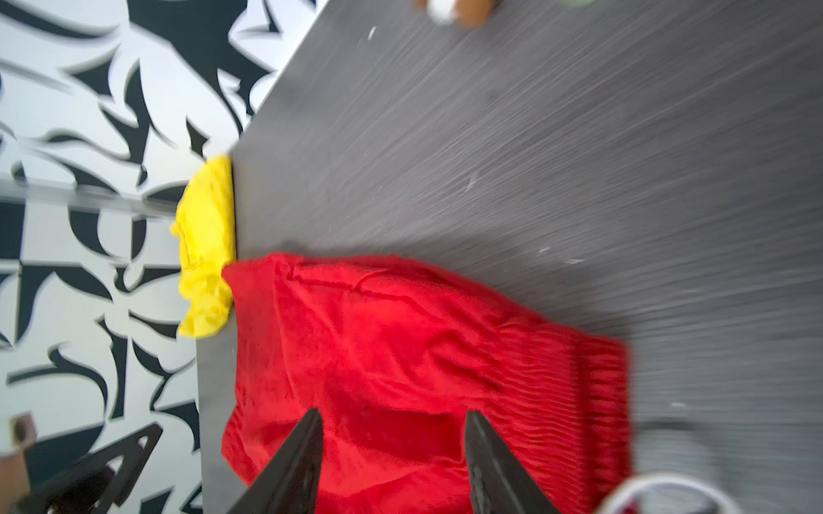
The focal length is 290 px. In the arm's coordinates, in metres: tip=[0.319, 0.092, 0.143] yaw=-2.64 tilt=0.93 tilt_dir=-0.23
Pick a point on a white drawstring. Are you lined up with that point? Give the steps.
White drawstring: at (624, 497)
Spot straight below the gripper: (511, 366)
Error right in the picture ≈ 0.045 m
Error up in the picture ≈ -0.053 m
Picture right, in the arm's axes = (cos(yaw), sin(yaw)) = (cos(-2.64), sin(-2.64)) = (-0.877, -0.481)
Picture up, in the arm's axes = (-sin(yaw), cos(yaw)) = (0.481, -0.877)
Move = error right · picture right + error up · picture up = 0.045 · (-0.877, -0.481) + (-0.053) · (0.481, -0.877) = (-0.065, 0.025) m
Target = tip + move = (0.319, 0.092) + (-0.065, 0.025) = (0.254, 0.117) m
Length of the move = √((-0.065)² + 0.025²) = 0.070 m
Lined up (within 0.02 m)? 0.070 ≥ 0.02, so no
